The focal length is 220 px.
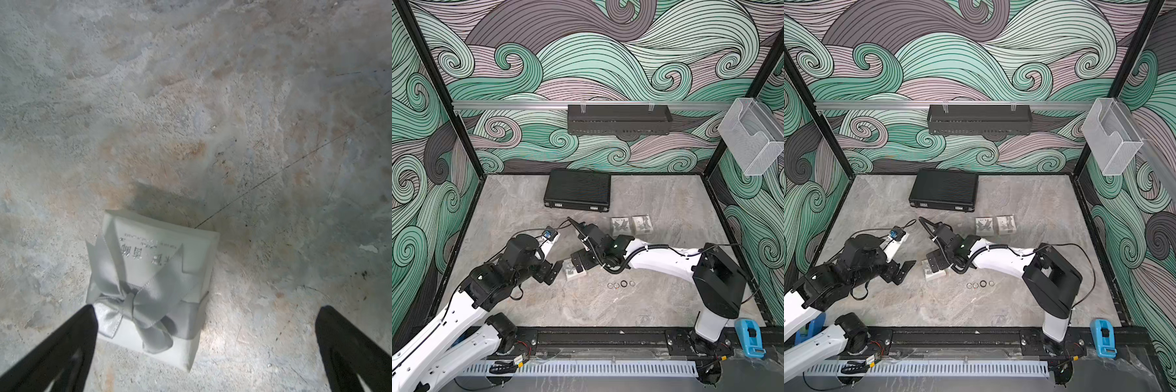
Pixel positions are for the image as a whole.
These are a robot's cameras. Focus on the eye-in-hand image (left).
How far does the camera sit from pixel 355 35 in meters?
0.15

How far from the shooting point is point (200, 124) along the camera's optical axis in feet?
0.57

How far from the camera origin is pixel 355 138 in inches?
5.95

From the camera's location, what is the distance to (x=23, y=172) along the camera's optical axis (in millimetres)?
204

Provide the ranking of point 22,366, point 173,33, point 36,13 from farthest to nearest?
point 36,13
point 173,33
point 22,366

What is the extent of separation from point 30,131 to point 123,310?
17.6cm

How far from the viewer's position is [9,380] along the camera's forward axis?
0.06m

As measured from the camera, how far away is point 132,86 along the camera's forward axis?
0.19 metres

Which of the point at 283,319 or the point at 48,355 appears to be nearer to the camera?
the point at 48,355

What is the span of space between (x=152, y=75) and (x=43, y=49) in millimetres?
116

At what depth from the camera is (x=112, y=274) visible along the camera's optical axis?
13.5cm

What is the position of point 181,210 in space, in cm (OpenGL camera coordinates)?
(-1.1, -1.1, -17.2)

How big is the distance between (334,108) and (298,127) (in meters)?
0.03

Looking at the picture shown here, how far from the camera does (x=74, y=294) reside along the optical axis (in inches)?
7.28

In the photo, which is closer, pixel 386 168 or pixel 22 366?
pixel 22 366

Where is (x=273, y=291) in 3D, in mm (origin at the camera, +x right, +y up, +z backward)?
(55, -63, -155)

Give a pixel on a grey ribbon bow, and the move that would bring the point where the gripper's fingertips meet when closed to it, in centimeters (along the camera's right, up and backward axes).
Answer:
(146, 306), offset (-3.2, -0.9, -3.3)

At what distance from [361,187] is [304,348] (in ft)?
0.36
